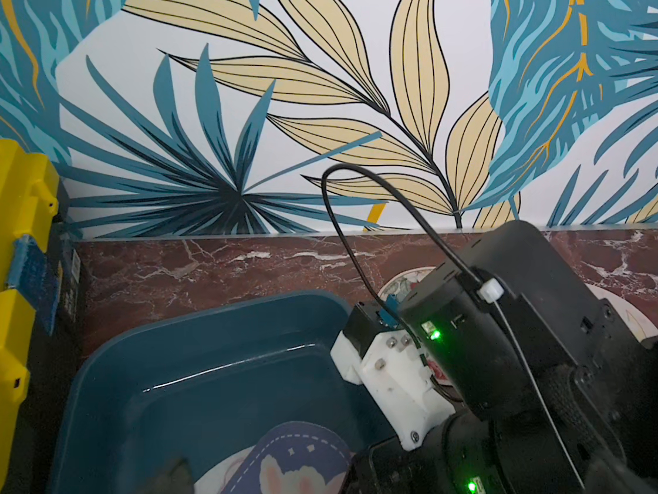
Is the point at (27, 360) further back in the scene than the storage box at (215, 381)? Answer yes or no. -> No.
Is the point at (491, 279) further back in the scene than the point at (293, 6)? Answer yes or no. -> No.
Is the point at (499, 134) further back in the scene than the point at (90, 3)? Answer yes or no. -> Yes.
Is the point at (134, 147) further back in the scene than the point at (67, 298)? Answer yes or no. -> Yes.
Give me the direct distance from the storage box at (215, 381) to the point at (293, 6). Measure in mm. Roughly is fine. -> Around 402 mm.
